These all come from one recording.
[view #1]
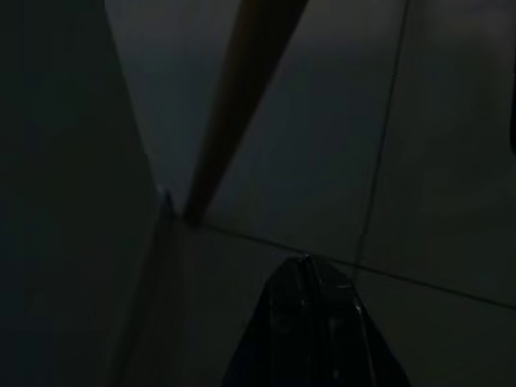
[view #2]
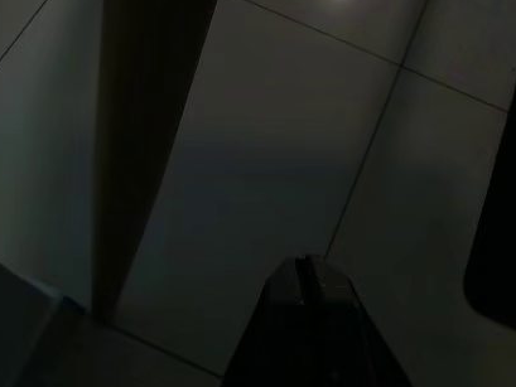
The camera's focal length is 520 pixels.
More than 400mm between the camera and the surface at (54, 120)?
Yep

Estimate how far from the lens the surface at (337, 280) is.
Its depth is about 89mm.

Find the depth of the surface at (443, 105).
It's 910mm away.

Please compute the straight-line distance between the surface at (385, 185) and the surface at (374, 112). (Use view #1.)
Straight line: 134mm.

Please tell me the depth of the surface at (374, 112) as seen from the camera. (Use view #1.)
870mm from the camera.

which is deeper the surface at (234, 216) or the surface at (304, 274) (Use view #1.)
I think the surface at (234, 216).

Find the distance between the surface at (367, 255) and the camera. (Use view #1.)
About 778mm from the camera.

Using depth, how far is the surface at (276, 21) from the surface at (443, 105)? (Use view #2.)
Around 338mm.

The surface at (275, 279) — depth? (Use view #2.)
The surface at (275, 279) sits about 93mm away.

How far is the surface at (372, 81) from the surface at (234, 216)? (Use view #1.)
Best guess: 348mm.

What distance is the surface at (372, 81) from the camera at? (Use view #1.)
The camera is 891mm from the surface at (372, 81).

